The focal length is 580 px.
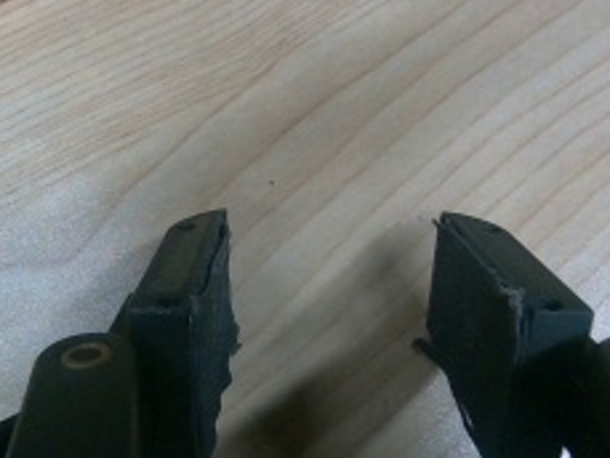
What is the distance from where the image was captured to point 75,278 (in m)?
0.11

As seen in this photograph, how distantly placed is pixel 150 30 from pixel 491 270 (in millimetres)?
92

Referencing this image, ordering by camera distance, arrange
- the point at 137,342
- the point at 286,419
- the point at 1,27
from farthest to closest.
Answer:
the point at 1,27 → the point at 286,419 → the point at 137,342

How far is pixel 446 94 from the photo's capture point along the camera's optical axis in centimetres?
12.6

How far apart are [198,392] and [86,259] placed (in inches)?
1.99

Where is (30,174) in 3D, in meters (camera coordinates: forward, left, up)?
(0.116, 0.056, 0.011)

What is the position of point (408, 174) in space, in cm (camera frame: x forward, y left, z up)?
(12.0, -2.1, 1.1)

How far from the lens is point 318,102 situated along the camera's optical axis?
124mm

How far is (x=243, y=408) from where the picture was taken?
10.4 centimetres

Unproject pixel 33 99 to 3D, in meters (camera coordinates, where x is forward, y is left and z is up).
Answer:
(0.122, 0.058, 0.028)

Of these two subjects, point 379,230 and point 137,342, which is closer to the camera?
point 137,342

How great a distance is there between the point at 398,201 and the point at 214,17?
0.192 ft

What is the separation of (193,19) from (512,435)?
0.346ft

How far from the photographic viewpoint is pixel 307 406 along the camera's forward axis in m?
0.10

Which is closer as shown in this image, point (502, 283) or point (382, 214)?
point (502, 283)

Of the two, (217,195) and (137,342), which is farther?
(217,195)

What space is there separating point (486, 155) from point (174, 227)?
0.223ft

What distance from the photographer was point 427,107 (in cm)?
12.5

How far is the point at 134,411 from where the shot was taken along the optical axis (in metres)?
0.06

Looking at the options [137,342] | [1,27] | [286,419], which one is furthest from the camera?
[1,27]

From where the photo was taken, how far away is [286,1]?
0.434 ft

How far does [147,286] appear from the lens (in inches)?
2.92
